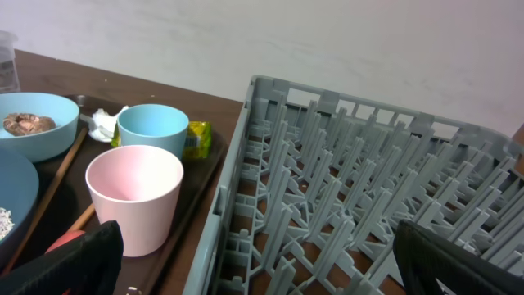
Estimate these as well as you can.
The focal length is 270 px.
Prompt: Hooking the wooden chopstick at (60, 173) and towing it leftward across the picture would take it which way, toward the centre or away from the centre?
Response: away from the centre

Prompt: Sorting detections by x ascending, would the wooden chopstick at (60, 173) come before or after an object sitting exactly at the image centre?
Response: before

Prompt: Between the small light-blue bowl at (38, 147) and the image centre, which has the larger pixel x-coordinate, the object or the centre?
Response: the centre

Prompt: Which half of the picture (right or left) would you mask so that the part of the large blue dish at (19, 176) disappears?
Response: left

